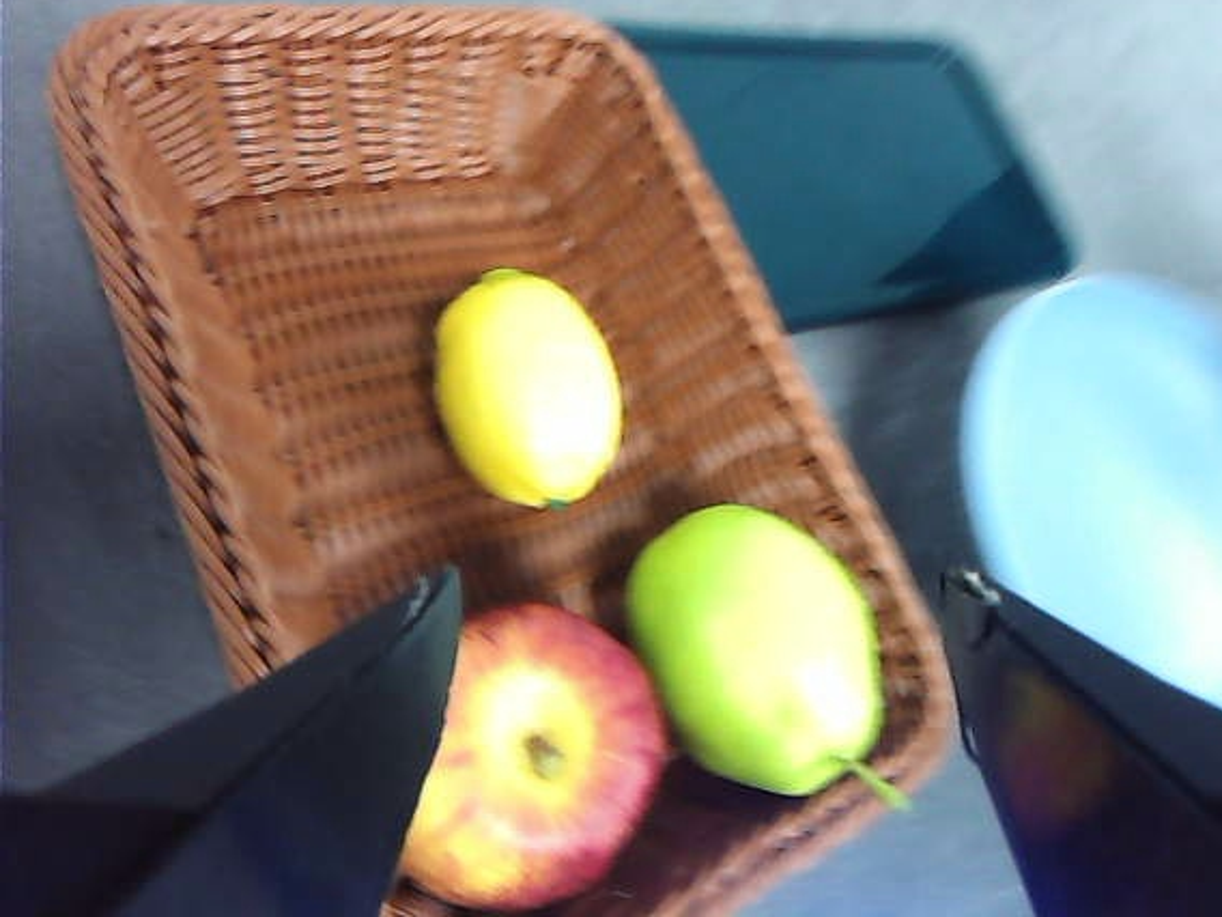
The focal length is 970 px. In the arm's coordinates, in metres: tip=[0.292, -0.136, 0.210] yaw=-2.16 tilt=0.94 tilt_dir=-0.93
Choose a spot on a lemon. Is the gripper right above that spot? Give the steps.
Lemon: pixel (528, 390)
Where the gripper would land: (428, 789)
Gap right in the image ≈ 0.003 m
Gap up in the image ≈ 0.105 m
Image right, in the arm's axes = (cos(yaw), sin(yaw)) = (cos(-2.16), sin(-2.16)) = (-0.556, -0.831)
Image up, in the arm's axes = (-sin(yaw), cos(yaw)) = (0.831, -0.556)
Move = gap right × image right + gap up × image up = 0.003 × (-0.556, -0.831) + 0.105 × (0.831, -0.556) = (0.086, -0.061) m
New position = tip + move = (0.292, -0.136) + (0.086, -0.061) = (0.378, -0.197) m
Length of the move = √(0.086² + (-0.061)²) = 0.105 m
Lined up (within 0.02 m)? 0.105 ≥ 0.02, so no
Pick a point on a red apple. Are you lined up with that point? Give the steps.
Red apple: pixel (538, 756)
Where the gripper would land: (428, 789)
Gap right in the image ≈ 0.014 m
Gap up in the image ≈ -0.001 m
Image right, in the arm's axes = (cos(yaw), sin(yaw)) = (cos(-2.16), sin(-2.16)) = (-0.556, -0.831)
Image up, in the arm's axes = (-sin(yaw), cos(yaw)) = (0.831, -0.556)
Move = gap right × image right + gap up × image up = 0.014 × (-0.556, -0.831) + (-0.001) × (0.831, -0.556) = (-0.009, -0.011) m
New position = tip + move = (0.292, -0.136) + (-0.009, -0.011) = (0.283, -0.147) m
Length of the move = √((-0.009)² + (-0.011)²) = 0.014 m
Lined up (within 0.02 m)? 0.014 < 0.02, so yes
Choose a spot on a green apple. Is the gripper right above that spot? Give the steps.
Green apple: pixel (758, 642)
Where the gripper would land: (428, 789)
Gap right in the image ≈ 0.072 m
Gap up in the image ≈ 0.033 m
Image right, in the arm's axes = (cos(yaw), sin(yaw)) = (cos(-2.16), sin(-2.16)) = (-0.556, -0.831)
Image up, in the arm's axes = (-sin(yaw), cos(yaw)) = (0.831, -0.556)
Move = gap right × image right + gap up × image up = 0.072 × (-0.556, -0.831) + 0.033 × (0.831, -0.556) = (-0.013, -0.078) m
New position = tip + move = (0.292, -0.136) + (-0.013, -0.078) = (0.279, -0.214) m
Length of the move = √((-0.013)² + (-0.078)²) = 0.079 m
Lined up (within 0.02 m)? 0.079 ≥ 0.02, so no
